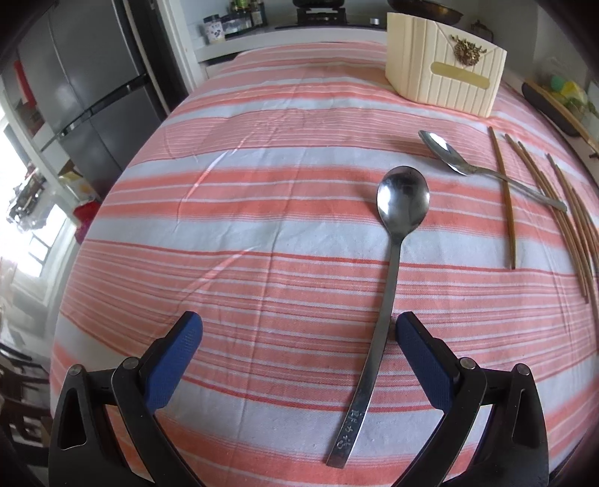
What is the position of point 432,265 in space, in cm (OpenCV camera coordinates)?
(8.1, 1.0, 12.2)

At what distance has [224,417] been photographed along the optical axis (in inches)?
3.53

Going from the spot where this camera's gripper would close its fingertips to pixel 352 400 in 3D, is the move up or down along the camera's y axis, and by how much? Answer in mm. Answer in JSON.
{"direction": "down", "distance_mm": 37}

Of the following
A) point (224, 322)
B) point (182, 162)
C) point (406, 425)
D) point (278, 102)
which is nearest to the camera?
point (406, 425)

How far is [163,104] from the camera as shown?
0.59 metres

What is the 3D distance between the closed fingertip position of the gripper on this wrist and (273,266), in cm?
2.8

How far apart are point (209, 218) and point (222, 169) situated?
0.173 feet

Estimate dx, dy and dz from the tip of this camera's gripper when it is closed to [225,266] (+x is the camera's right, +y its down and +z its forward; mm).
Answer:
(-44, -23, 6)

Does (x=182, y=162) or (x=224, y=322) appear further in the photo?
(x=182, y=162)

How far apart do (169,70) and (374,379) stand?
33.65 inches

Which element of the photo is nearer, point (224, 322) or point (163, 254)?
point (224, 322)

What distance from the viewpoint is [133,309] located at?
0.12 metres

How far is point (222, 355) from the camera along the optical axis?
108 millimetres

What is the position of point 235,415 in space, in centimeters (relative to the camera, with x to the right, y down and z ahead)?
(-3.1, 8.3, 9.0)

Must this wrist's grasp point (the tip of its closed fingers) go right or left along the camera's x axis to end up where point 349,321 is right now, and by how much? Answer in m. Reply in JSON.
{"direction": "right", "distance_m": 0.027}

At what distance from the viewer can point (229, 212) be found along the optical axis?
159 millimetres

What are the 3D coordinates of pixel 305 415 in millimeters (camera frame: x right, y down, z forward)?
(4, 79, 89)

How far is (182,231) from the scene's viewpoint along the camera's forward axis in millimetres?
155

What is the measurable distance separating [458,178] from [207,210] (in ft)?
0.68

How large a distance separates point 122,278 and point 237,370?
0.12 m

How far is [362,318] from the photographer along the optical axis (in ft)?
0.37

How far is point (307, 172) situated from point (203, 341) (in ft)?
0.45

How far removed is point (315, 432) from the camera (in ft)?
0.27

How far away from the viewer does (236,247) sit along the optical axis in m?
0.14

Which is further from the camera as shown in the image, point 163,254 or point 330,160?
point 330,160

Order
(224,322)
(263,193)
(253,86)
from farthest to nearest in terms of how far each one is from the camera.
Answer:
(253,86) → (263,193) → (224,322)

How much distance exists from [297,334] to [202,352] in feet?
0.17
